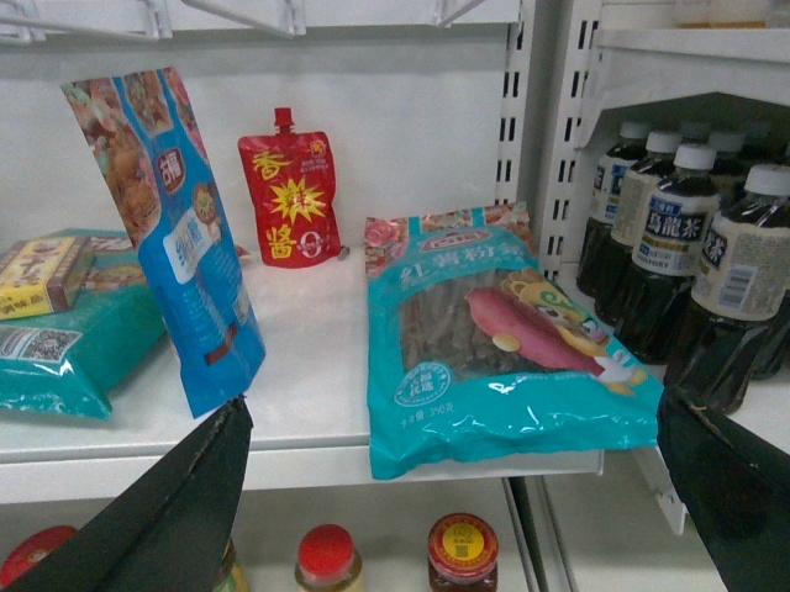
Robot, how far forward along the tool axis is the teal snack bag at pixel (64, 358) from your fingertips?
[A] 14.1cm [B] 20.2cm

[B] 20.2cm

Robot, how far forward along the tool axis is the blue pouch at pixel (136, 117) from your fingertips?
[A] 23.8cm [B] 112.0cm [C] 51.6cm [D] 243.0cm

[A] 23.8cm

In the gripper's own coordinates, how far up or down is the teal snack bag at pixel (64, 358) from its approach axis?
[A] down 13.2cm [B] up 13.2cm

[A] down 13.2cm

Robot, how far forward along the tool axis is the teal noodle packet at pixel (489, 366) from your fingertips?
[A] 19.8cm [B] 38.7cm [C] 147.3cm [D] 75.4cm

[A] 19.8cm

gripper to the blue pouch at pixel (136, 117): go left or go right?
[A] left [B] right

[A] left

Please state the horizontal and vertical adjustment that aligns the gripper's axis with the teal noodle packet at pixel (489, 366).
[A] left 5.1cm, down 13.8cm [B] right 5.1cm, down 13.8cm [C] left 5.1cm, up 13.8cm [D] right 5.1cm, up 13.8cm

[B] right 5.1cm, down 13.8cm

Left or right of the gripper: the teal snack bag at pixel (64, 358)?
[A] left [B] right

[A] left

